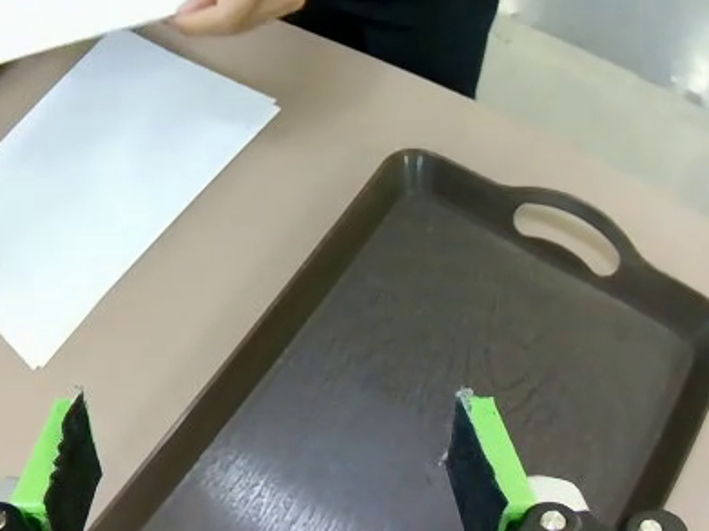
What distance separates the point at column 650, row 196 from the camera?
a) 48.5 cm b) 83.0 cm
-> a
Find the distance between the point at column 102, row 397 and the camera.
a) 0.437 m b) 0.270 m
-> a
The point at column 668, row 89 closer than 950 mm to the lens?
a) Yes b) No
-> b
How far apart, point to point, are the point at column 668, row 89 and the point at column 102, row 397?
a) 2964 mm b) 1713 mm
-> b
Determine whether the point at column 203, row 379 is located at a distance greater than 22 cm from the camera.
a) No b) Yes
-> b
